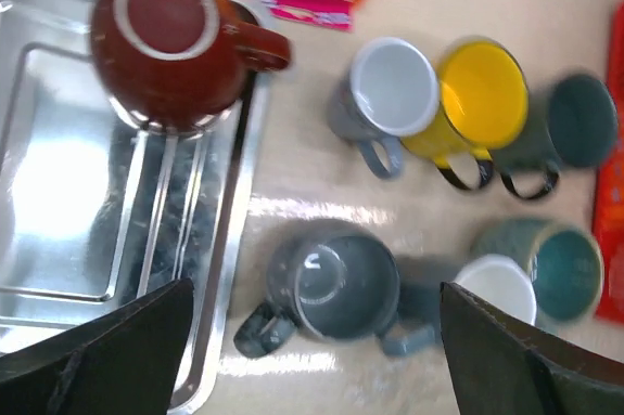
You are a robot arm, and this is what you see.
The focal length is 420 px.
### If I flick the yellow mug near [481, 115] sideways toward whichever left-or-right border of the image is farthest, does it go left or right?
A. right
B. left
B. left

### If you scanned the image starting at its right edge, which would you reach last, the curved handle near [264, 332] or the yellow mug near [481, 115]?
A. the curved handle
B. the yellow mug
A. the curved handle

